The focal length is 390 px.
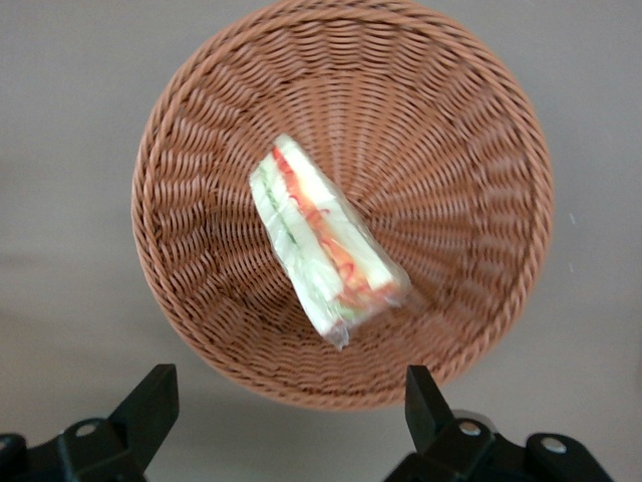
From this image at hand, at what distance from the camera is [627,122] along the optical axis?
309 mm

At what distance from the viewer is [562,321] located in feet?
1.15

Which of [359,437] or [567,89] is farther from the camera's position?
[359,437]

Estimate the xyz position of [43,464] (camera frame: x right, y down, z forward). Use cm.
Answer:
(-7.0, 5.5, 9.7)

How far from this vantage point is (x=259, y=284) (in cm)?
32.7

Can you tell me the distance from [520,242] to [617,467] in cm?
28.7

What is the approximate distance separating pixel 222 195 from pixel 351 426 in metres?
0.25

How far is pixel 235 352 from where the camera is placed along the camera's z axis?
0.31 metres

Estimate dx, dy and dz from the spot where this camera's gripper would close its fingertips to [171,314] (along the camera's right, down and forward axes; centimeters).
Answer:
(-10.2, -0.1, 12.6)

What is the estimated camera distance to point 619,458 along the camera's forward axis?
383 millimetres

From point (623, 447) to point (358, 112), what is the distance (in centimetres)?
40.9

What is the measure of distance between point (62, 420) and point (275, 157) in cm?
33.9

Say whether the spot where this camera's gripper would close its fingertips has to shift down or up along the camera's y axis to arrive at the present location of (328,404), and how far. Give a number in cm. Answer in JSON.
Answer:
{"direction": "down", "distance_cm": 7.0}

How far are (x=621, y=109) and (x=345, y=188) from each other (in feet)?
0.75

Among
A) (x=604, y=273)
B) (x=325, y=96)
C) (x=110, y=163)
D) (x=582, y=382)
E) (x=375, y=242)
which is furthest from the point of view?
(x=582, y=382)

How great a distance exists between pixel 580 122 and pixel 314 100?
0.21 m

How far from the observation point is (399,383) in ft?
1.00

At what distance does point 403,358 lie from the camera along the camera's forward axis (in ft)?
1.03

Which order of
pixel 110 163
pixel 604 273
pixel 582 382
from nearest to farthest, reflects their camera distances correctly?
pixel 110 163 < pixel 604 273 < pixel 582 382

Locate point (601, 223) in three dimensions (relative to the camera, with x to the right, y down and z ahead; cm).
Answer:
(23.6, -1.9, 32.8)

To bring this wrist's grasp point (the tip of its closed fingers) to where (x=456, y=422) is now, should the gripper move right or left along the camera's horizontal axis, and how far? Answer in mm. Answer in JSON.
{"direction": "right", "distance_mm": 49}

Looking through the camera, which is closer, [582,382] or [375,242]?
[375,242]

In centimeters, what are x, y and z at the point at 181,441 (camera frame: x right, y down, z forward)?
(-14.0, 19.1, 37.9)

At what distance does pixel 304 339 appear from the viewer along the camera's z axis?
1.105 feet

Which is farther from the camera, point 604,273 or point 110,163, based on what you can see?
point 604,273

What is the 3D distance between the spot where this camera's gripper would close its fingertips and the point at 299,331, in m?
0.17

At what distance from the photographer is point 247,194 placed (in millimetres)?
307
